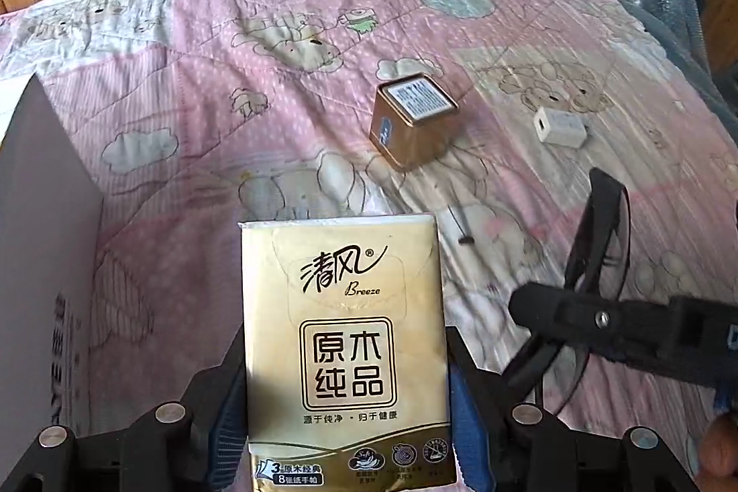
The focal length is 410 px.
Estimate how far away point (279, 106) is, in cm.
33.1
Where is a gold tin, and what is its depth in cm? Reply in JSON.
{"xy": [413, 122], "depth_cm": 26.7}
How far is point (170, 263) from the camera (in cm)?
25.0
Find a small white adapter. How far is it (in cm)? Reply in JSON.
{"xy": [557, 125], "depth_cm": 32.8}
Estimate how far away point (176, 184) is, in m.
0.282
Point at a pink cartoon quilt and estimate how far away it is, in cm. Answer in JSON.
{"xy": [229, 55], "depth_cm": 36.6}
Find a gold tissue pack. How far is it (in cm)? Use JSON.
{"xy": [346, 354], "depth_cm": 9.6}
